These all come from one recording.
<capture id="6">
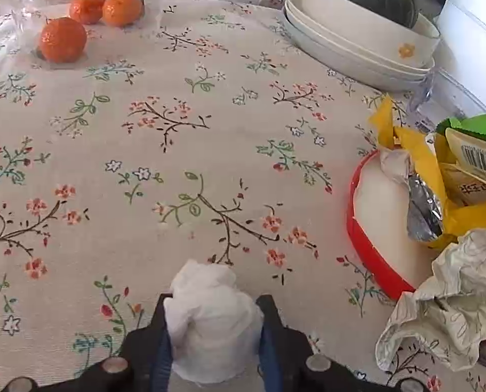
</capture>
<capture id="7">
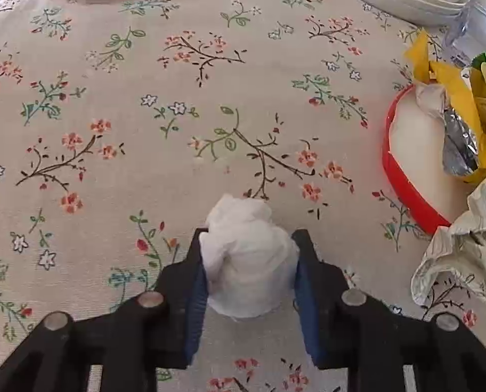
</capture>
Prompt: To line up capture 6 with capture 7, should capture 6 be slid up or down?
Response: up

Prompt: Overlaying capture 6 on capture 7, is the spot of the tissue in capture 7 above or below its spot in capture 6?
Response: above

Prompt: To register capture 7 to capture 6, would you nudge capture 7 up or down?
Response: down

